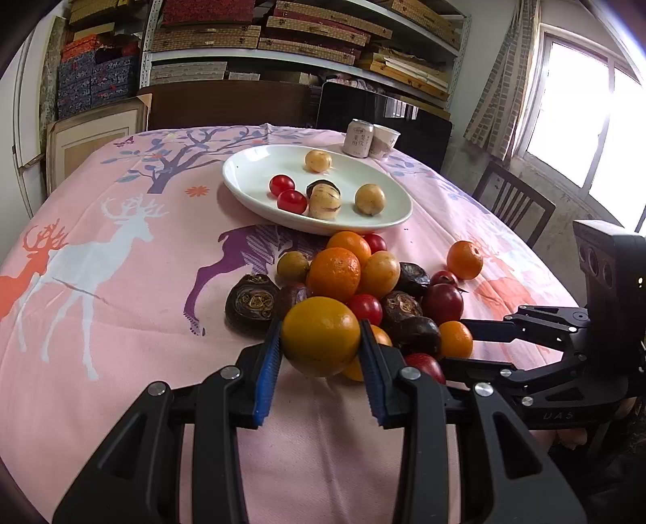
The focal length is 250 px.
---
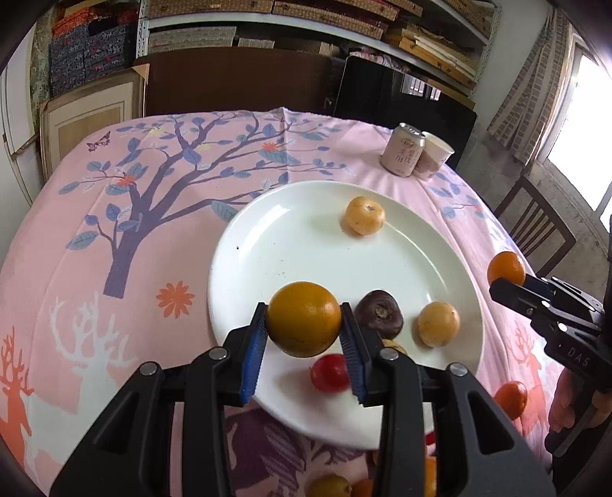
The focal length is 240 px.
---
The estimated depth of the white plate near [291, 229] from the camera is 231 mm.
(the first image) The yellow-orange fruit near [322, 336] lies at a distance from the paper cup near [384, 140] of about 583 mm.
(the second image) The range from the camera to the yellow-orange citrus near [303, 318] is 99 mm.
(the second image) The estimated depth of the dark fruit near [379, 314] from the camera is 169 mm.
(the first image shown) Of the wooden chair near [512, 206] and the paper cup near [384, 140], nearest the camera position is the paper cup.
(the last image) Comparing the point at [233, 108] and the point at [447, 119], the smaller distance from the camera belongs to the point at [233, 108].
